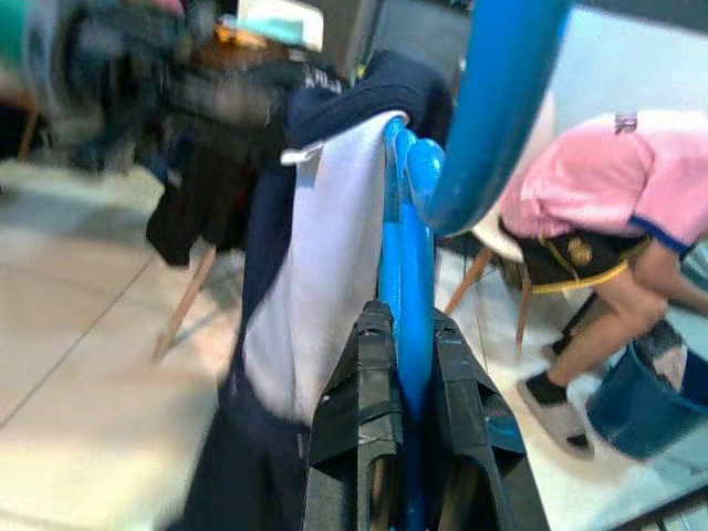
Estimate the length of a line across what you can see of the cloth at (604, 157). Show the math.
True size ≈ 27.4 cm
Opposite edges: (604, 115), (604, 232)
Apparent size = 232 - 115 = 117 px
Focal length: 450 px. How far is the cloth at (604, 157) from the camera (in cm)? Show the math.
Depth = focal length * true size / apparent size = 450 * 27.4 / 117 = 105.4 cm
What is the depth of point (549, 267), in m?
1.081
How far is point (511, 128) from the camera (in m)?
0.062
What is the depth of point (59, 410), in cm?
89.6
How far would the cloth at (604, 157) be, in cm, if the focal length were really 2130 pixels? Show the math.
Depth = focal length * true size / apparent size = 2130 * 27.4 / 117 = 498.8 cm
